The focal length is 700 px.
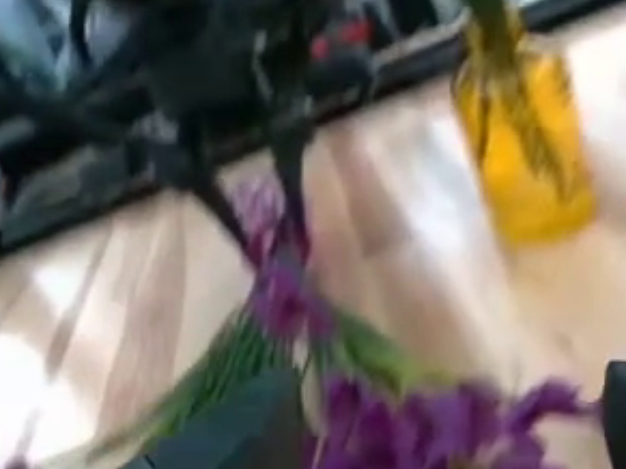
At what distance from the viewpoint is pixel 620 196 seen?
39.3cm

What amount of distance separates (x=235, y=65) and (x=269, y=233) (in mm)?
103

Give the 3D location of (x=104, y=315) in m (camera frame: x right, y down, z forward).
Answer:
(-0.153, 0.061, 0.531)

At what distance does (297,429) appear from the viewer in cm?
9.8

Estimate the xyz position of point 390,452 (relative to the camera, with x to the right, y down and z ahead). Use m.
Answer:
(0.025, 0.071, 0.220)

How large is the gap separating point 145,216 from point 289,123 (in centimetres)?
30.2

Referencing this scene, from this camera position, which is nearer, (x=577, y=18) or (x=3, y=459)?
(x=3, y=459)

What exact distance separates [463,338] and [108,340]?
26.3cm

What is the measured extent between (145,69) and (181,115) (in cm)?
3.3

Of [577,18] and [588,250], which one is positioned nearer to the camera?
[588,250]

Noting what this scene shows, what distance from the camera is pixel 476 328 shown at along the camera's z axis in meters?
0.35

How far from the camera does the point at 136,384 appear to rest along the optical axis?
431 millimetres

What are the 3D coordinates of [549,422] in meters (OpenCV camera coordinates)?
(0.099, 0.078, 0.276)

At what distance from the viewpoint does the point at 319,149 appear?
651mm

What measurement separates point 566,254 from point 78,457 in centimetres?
29.1

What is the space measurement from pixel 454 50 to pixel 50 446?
0.51 meters

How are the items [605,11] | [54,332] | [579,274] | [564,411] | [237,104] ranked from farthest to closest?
1. [605,11]
2. [54,332]
3. [237,104]
4. [579,274]
5. [564,411]

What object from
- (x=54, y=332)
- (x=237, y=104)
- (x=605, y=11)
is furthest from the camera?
(x=605, y=11)

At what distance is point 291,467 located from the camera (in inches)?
3.69

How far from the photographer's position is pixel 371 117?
670 millimetres

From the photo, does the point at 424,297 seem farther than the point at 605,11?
No

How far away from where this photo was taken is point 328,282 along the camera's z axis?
17.41 inches

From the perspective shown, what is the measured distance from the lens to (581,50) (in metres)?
0.60
